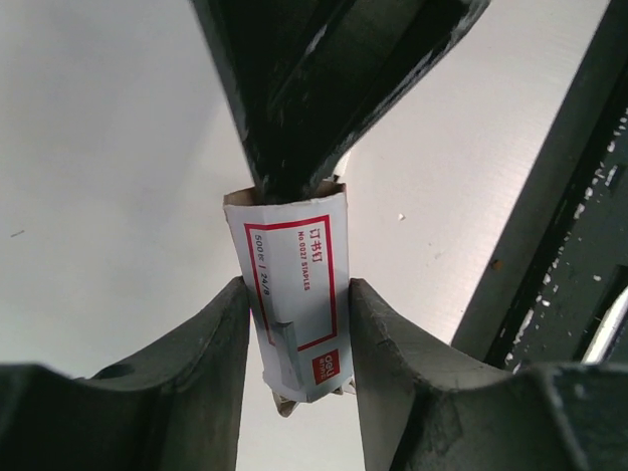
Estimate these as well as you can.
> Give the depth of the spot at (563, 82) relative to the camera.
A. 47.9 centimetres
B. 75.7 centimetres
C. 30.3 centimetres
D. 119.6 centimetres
C. 30.3 centimetres
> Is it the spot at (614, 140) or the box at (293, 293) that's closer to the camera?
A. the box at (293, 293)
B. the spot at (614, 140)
A. the box at (293, 293)
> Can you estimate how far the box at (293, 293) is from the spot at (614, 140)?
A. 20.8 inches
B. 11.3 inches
B. 11.3 inches
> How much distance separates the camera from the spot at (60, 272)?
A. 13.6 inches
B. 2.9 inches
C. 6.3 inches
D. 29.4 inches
A. 13.6 inches
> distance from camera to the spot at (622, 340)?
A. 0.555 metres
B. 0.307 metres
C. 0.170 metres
B. 0.307 metres
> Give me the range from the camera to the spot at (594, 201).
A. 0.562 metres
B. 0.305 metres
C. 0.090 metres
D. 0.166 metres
B. 0.305 metres
